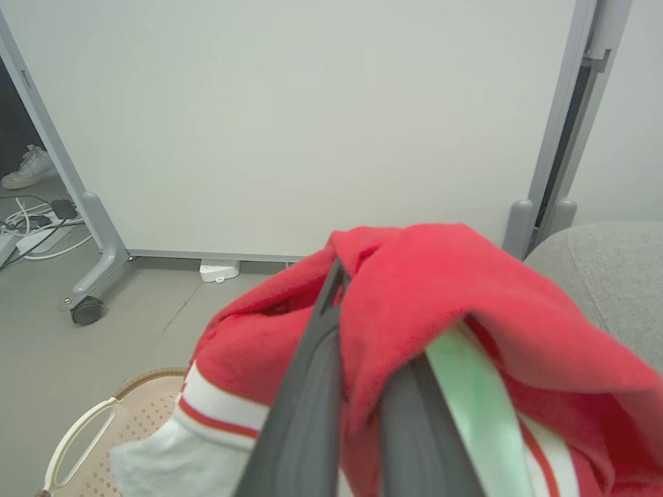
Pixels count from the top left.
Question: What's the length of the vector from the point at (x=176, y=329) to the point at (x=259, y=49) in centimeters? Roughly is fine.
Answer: 59 centimetres

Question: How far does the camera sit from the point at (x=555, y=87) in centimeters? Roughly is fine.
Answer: 50 centimetres

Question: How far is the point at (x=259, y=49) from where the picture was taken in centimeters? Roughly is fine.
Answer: 56 centimetres

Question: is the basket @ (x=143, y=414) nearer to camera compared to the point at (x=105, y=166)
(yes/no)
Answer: yes

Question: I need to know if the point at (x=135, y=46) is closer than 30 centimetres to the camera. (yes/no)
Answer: no

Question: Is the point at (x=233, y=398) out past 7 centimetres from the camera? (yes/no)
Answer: yes

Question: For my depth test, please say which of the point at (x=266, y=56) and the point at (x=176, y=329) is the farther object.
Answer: the point at (x=176, y=329)

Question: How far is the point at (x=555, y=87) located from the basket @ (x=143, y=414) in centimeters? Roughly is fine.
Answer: 79 centimetres

